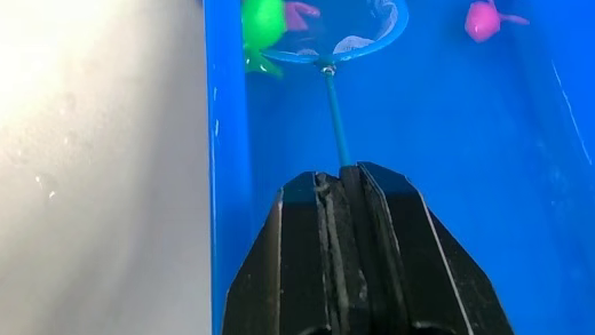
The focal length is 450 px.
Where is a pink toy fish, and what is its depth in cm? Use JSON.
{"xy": [485, 20], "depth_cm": 23.1}
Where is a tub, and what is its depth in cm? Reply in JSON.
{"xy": [536, 135], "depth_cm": 22.8}
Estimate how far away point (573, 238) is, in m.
0.21
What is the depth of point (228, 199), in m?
0.11
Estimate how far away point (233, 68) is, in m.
0.12
